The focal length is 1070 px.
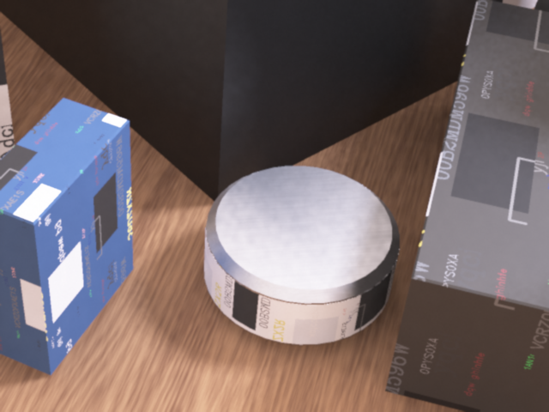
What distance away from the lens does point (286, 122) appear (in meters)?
0.520

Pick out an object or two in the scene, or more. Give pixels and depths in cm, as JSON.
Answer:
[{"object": "can", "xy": [300, 255], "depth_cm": 45.0}]

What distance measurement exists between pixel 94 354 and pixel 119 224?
2.19 inches

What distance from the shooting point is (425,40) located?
56.3cm

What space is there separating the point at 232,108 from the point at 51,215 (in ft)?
0.407

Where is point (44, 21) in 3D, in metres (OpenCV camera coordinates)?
(-0.126, -0.101, 0.587)

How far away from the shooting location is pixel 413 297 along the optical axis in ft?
1.324

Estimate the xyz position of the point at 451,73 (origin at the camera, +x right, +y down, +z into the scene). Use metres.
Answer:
(0.100, -0.074, 0.601)

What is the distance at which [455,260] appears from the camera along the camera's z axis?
0.405 meters

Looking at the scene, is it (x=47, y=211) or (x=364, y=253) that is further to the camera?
(x=364, y=253)

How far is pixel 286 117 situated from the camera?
0.518 metres

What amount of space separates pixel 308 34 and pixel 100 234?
0.137 m

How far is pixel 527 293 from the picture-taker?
0.395 m

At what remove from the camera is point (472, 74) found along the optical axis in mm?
495

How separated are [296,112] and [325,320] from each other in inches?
4.76

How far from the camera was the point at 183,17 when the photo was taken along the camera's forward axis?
47.4 cm

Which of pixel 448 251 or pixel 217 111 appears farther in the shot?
pixel 217 111

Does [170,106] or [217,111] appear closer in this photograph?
[217,111]
